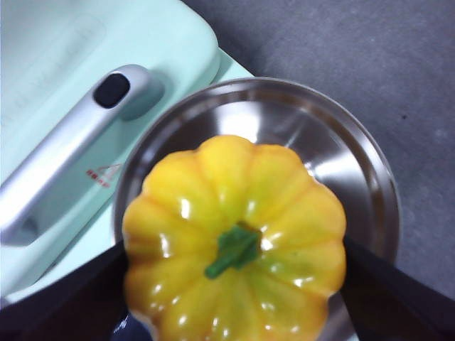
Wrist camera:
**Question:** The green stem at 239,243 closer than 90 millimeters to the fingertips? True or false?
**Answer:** true

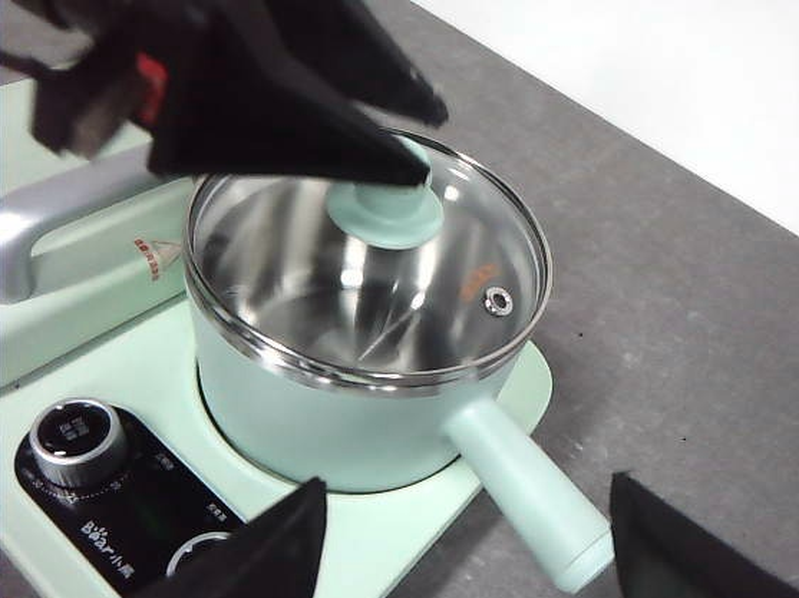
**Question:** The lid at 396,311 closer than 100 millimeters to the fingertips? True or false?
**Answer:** false

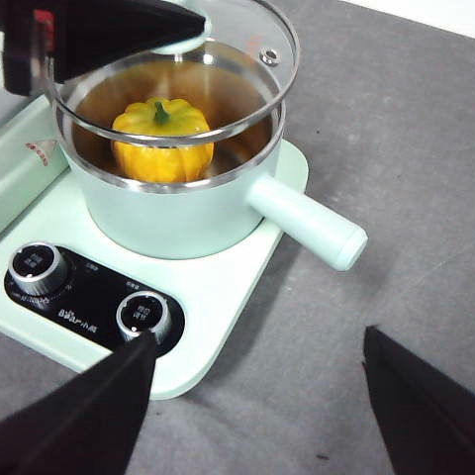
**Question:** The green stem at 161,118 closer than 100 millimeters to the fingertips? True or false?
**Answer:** false

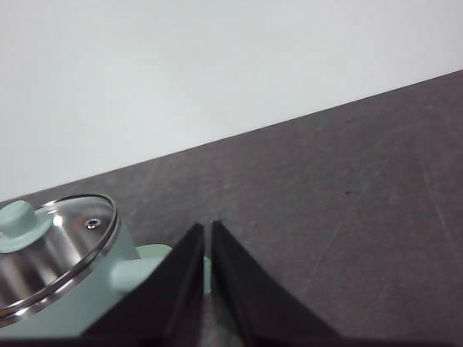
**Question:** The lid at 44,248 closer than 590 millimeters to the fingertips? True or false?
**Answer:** true

